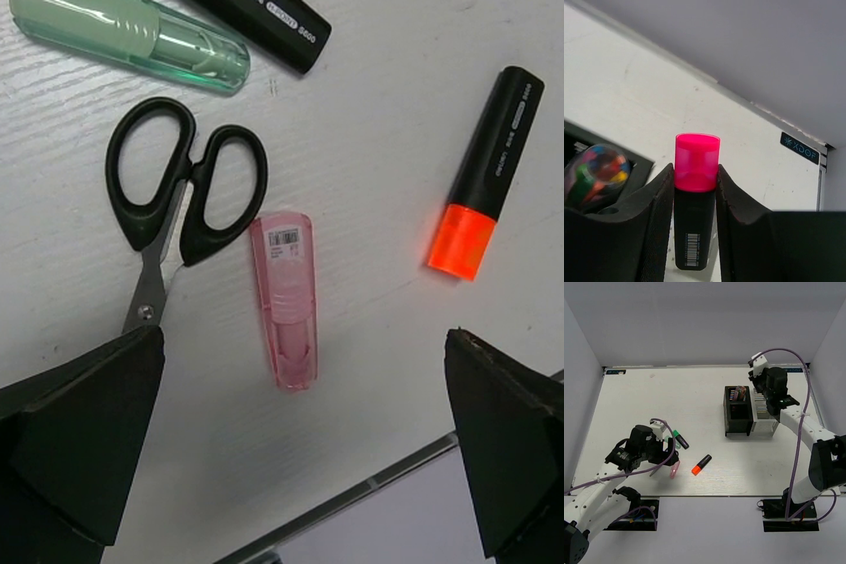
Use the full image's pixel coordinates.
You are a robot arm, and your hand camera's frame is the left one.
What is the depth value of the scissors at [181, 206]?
Around 21 centimeters

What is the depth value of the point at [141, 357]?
Around 14 centimeters

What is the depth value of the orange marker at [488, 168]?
Around 24 centimeters

